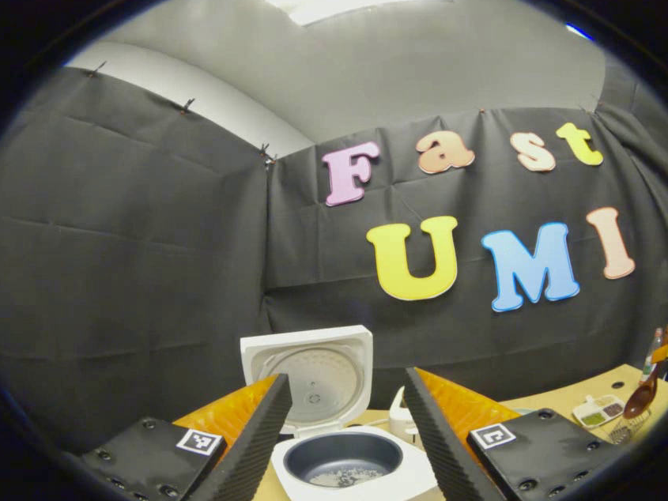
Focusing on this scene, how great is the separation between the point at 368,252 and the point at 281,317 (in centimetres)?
52.1

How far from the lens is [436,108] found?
82.49 inches

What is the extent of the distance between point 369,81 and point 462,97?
3.058 feet

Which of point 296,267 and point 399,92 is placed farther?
point 399,92

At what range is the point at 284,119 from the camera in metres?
2.682

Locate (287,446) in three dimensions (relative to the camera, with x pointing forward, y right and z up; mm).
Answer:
(343, -95, -432)

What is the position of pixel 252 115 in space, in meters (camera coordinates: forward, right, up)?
(2.192, -0.852, 1.603)

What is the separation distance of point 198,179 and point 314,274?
2.345 feet

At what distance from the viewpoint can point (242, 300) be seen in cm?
104.8

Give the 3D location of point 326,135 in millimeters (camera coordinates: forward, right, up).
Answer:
(2956, -99, 1688)

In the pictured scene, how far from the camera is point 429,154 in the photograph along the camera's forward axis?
990 mm

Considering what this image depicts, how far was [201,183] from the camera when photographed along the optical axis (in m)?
0.988

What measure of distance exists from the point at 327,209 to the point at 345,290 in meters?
0.436

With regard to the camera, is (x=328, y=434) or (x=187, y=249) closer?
(x=328, y=434)

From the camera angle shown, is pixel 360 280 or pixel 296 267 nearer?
pixel 360 280

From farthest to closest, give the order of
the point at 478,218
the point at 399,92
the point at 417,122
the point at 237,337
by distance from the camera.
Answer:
the point at 399,92
the point at 417,122
the point at 237,337
the point at 478,218

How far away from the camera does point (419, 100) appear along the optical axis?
2056 mm

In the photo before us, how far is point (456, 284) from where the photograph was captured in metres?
0.808

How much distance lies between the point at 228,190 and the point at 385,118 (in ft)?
7.183

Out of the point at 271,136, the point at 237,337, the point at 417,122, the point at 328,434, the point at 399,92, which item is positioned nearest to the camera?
the point at 328,434

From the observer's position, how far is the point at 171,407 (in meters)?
0.580

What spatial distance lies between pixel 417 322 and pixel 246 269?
2.576ft

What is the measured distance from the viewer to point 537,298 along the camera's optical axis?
626 millimetres
